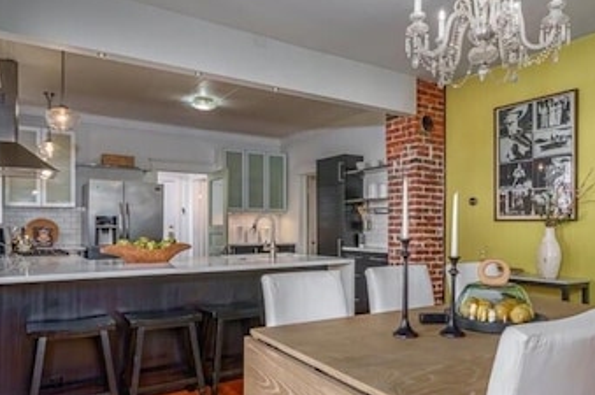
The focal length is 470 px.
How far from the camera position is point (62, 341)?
2.89m

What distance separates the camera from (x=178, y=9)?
3288mm

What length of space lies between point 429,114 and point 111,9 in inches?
115

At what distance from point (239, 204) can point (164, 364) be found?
12.5ft

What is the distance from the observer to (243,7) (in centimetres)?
322

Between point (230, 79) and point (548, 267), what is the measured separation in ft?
9.21

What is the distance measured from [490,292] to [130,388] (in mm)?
2141

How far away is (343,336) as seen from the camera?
1.68m

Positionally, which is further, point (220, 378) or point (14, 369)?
point (220, 378)

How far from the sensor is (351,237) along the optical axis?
6.14m

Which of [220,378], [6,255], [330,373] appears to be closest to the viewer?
[330,373]

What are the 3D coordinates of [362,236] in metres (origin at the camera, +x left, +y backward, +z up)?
(-0.88, -6.16, -0.53)

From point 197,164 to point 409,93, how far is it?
3.37 meters

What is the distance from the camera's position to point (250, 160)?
23.0ft

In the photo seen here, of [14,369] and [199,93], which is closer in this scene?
[14,369]

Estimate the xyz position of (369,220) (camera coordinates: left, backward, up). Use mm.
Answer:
(-973, -6191, -319)

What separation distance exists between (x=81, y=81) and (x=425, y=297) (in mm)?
3859

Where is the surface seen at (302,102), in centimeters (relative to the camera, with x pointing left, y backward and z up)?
(-7, -530, 104)

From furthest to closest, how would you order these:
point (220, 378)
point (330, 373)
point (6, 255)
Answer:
point (6, 255) > point (220, 378) > point (330, 373)

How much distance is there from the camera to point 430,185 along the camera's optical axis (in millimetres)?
4579

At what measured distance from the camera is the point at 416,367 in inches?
50.5

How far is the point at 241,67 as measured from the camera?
3.59 metres

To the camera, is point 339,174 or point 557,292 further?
point 339,174
